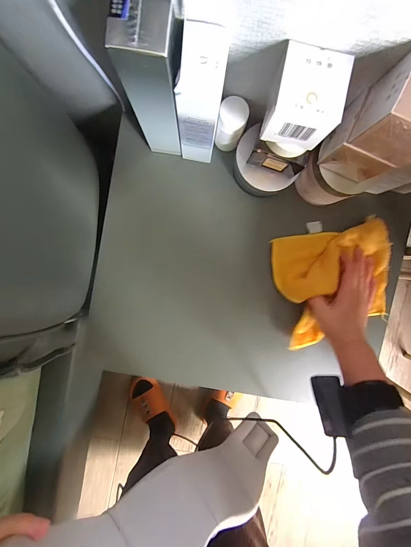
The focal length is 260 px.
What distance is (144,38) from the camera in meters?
0.192

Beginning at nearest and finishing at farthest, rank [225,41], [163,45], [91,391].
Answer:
[163,45] < [225,41] < [91,391]

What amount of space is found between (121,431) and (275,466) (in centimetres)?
57.3

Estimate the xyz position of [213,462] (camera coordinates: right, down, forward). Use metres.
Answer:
(0.012, 0.293, 0.400)

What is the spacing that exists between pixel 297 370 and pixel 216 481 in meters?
0.201

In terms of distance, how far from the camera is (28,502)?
1.826ft

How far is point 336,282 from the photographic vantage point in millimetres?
386

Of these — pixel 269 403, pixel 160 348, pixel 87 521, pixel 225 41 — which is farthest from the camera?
pixel 269 403

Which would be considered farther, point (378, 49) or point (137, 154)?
point (137, 154)

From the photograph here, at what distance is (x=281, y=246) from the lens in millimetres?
397

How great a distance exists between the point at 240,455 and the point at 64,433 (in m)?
0.400

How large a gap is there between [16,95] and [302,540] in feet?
4.937

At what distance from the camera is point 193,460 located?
0.374 meters

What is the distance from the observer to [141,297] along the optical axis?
431 millimetres

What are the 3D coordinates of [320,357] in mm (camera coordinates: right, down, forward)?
(184, 134, 414)

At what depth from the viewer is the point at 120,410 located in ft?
2.983

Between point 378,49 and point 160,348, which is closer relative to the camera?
point 378,49

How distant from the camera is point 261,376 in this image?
0.432 m

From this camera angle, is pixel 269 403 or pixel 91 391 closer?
pixel 91 391

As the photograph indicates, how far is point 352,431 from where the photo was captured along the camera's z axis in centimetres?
29.8

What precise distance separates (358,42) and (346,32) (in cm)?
1.3

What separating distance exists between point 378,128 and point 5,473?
0.662 meters

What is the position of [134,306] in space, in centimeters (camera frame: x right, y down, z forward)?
(-11.7, 5.4, 42.9)
